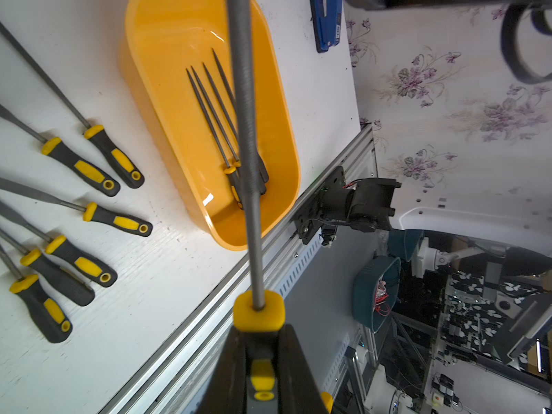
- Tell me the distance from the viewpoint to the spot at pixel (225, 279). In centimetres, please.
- Around 34.1cm.
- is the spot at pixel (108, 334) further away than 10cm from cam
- Yep.
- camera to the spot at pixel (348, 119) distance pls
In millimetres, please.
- Around 577mm.
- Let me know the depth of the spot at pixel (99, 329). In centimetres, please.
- Around 22.4cm.
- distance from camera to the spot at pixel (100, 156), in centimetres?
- Around 21.0cm.
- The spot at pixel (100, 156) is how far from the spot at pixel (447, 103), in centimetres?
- Around 69.2cm.
